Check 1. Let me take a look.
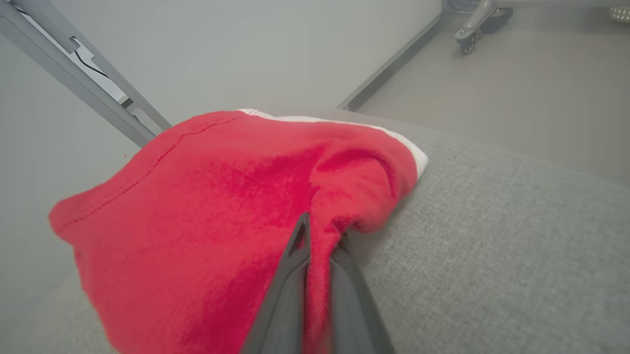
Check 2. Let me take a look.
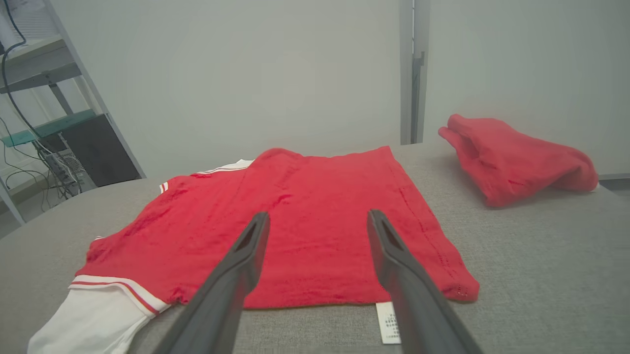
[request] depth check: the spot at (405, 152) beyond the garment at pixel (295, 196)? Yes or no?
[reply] yes
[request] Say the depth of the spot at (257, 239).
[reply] approx. 8.9 cm
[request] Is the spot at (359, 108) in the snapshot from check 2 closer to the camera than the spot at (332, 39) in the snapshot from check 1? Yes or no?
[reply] no
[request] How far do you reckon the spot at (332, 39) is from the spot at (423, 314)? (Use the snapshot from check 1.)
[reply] approx. 67.0 cm
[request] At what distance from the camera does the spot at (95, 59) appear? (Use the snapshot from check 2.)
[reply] approx. 71.1 cm
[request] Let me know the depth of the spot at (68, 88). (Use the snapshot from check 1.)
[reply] approx. 35.7 cm
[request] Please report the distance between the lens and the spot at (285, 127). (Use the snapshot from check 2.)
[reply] approx. 76.5 cm
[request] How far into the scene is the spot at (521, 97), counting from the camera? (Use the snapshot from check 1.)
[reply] approx. 55.2 cm
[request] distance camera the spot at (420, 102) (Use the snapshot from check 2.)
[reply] approx. 68.6 cm
